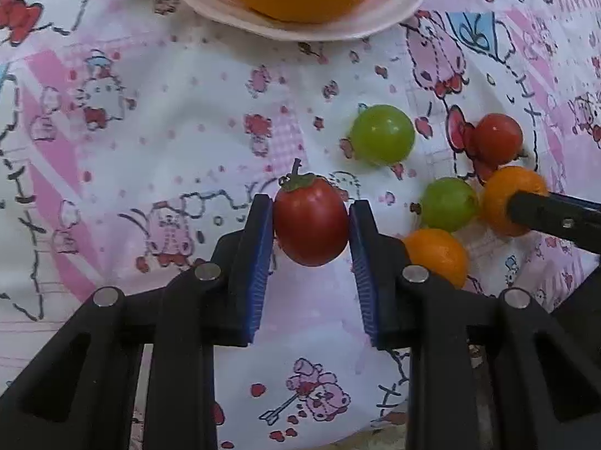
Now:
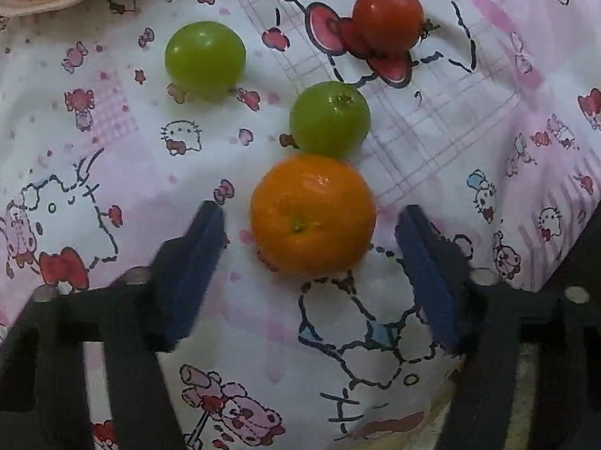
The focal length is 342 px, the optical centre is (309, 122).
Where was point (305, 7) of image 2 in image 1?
[448, 107]
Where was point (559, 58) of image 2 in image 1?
[581, 187]
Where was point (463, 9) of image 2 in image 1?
[539, 139]
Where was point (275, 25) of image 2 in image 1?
[425, 115]
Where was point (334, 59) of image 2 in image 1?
[456, 155]
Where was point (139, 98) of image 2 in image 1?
[314, 142]
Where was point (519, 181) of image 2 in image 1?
[530, 267]
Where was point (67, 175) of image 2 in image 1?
[237, 194]
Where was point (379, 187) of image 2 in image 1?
hidden
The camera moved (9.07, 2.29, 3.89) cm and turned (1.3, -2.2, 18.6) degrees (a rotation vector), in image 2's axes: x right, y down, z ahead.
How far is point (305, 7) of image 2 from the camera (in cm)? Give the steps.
In image 1: (448, 107)
Lens distortion: too large to triangulate
Estimated depth: about 16.3 cm
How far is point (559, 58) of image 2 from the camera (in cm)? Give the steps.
In image 1: (581, 187)
Lens distortion: too large to triangulate
Estimated depth: about 17.6 cm
